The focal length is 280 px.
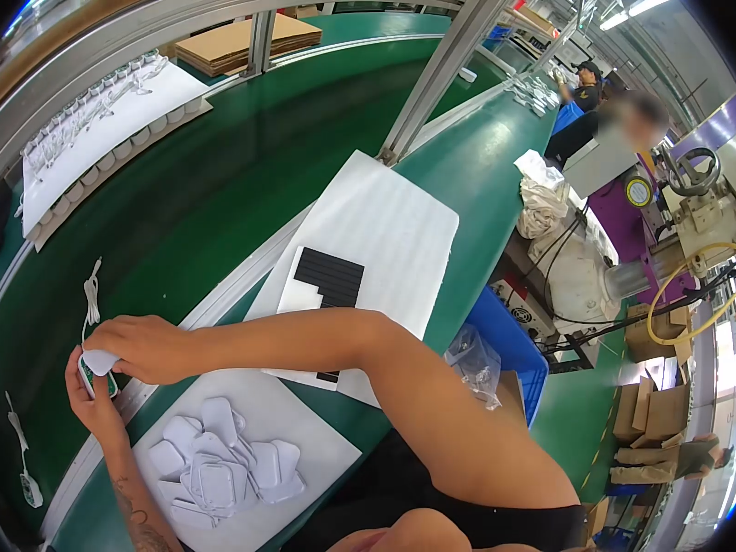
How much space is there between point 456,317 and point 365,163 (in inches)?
13.26

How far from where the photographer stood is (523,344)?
2.718 ft

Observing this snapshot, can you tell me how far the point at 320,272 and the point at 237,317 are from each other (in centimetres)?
14.2

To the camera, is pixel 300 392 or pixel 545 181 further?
pixel 545 181

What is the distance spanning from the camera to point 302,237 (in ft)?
1.432

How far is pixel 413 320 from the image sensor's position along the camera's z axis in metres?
0.450

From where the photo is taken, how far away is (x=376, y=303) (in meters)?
0.438

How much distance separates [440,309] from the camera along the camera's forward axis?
474 mm

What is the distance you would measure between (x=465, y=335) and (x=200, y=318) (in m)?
0.721

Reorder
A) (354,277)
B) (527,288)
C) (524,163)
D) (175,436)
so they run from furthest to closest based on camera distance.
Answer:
(524,163)
(527,288)
(354,277)
(175,436)

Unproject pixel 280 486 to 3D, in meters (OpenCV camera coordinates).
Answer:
(-0.120, 0.293, 0.299)

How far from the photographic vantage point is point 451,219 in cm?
55.3

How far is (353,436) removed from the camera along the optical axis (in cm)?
36.6

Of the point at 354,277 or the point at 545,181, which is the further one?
the point at 545,181

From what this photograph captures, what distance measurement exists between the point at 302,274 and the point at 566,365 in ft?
3.113

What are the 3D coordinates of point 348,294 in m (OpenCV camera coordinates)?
(-0.030, 0.028, 0.430)

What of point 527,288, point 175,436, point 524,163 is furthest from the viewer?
point 524,163

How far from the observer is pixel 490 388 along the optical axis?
24.72 inches

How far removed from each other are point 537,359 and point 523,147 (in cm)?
75.0

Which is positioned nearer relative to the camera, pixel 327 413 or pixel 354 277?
pixel 327 413

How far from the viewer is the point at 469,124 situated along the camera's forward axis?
0.742 meters

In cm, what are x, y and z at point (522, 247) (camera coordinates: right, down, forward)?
(42.8, -8.2, 69.5)

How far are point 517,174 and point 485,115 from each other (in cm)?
26.7
